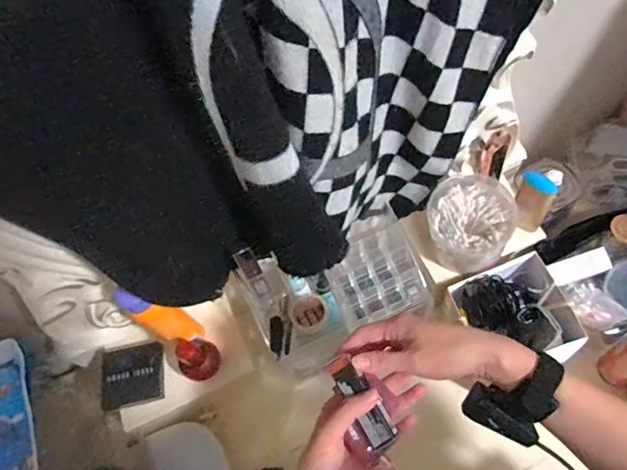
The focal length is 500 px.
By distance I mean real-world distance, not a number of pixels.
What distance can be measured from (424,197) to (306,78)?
1.066 ft

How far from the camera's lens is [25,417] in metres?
0.581

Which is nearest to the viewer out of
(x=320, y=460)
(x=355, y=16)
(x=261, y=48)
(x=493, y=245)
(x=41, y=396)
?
(x=261, y=48)

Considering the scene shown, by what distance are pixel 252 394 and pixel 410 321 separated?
1.151 ft

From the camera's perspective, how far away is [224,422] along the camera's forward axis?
698mm

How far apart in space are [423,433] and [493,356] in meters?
0.312

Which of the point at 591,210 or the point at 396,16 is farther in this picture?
the point at 591,210

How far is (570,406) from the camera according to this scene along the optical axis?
0.385 m

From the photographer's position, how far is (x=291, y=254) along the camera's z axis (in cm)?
54.2

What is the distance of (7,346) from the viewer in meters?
0.626

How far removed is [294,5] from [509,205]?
1.474ft

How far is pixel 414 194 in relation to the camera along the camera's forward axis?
0.627 metres

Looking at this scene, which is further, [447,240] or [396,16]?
[447,240]

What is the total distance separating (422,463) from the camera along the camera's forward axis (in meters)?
0.648

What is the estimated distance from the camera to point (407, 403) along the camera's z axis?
0.456m

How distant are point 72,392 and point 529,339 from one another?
24.86 inches

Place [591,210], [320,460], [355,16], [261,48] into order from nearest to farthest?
1. [261,48]
2. [355,16]
3. [320,460]
4. [591,210]

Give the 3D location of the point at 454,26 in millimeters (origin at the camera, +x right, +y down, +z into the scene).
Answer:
(115, -167, 396)

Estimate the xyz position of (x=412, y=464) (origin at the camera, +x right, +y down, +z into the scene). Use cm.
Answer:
(13.7, 31.3, 64.9)

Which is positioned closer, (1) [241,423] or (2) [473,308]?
(2) [473,308]

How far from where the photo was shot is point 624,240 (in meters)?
0.667

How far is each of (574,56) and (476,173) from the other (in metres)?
0.245

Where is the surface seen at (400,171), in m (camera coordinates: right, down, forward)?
(0.104, -0.074, 0.580)
